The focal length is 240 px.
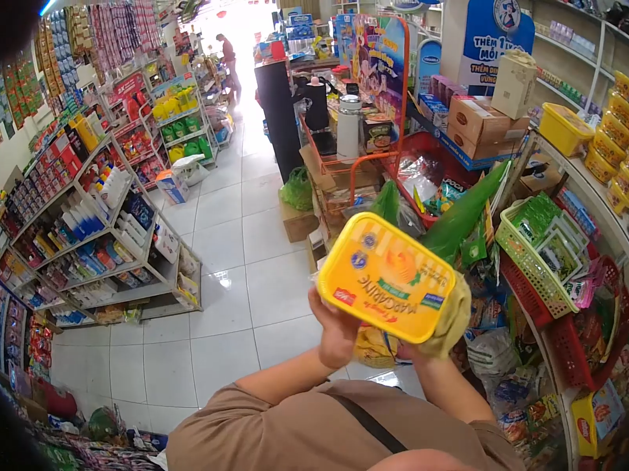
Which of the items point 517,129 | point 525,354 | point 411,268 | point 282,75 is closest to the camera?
point 411,268

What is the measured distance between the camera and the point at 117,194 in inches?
37.16

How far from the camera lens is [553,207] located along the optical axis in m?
0.41

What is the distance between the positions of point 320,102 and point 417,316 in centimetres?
96.7

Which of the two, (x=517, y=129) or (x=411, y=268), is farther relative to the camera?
(x=517, y=129)

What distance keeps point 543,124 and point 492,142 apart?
287 mm

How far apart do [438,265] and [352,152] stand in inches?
24.05

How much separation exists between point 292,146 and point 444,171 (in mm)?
1140

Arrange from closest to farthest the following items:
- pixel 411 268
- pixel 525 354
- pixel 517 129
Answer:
pixel 411 268 < pixel 517 129 < pixel 525 354

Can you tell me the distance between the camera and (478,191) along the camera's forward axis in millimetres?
547

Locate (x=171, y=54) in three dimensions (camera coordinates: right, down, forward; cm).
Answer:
(-177.5, -209.0, 186.7)

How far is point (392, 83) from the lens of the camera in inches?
25.13

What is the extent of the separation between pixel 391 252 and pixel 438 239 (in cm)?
53.2

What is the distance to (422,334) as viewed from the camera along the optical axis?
0.27 m

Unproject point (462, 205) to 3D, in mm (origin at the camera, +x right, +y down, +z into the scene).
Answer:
(429, -86, 607)

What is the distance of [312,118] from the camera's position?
965 mm

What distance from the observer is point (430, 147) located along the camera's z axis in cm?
98.6

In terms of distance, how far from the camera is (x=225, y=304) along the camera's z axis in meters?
1.67

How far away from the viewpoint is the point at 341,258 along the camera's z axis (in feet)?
0.89

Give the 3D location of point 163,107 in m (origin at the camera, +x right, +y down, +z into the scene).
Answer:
(-1.839, -1.472, 2.154)

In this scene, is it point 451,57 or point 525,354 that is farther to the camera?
point 525,354

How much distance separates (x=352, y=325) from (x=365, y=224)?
0.16 metres
